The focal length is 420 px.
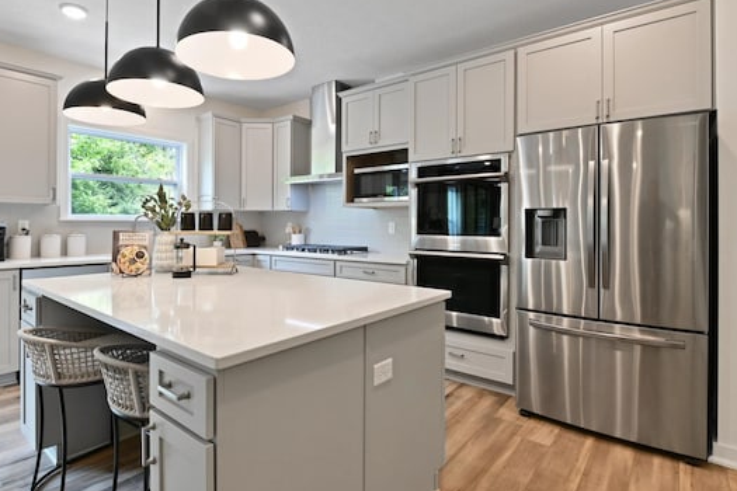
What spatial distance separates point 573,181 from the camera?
2541mm

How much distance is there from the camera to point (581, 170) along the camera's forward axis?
2.51 metres

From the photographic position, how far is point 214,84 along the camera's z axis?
4418 millimetres

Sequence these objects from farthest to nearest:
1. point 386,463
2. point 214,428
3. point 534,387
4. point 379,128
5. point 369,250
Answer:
point 369,250
point 379,128
point 534,387
point 386,463
point 214,428

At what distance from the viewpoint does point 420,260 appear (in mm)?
3396

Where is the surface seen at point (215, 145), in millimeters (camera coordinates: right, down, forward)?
(-1752, -1148, 4585)

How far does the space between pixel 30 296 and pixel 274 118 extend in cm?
362

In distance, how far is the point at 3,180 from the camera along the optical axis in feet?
10.0

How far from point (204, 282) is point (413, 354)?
45.1 inches

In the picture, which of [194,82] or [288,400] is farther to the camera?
[194,82]

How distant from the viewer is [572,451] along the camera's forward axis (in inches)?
93.8

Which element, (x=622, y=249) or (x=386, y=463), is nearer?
(x=386, y=463)

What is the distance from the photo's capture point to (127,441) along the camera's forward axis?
227 cm

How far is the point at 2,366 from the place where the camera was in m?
2.91

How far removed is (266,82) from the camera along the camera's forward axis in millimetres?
4371

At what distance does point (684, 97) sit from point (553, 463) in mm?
2034

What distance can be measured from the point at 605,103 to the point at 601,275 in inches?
39.6

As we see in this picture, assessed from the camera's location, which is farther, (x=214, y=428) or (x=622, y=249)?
(x=622, y=249)

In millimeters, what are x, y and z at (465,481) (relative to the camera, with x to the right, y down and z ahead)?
(453, 1125, 2048)

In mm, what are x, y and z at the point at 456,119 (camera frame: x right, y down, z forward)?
(666, -965, 3219)

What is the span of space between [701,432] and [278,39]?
271 cm

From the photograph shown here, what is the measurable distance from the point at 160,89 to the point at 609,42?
2.51 m

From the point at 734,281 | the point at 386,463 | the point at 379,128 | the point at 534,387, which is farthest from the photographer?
the point at 379,128
